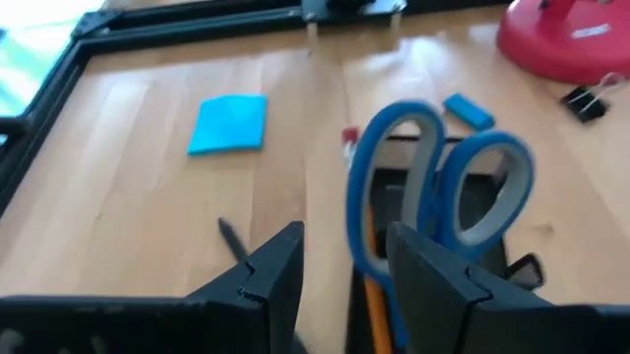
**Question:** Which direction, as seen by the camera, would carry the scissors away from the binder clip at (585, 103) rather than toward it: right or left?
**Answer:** left

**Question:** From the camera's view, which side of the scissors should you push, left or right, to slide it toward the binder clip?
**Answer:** left

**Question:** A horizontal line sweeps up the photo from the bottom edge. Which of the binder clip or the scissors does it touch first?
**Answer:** the scissors

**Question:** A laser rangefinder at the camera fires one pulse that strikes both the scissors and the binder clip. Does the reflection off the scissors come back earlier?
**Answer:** yes

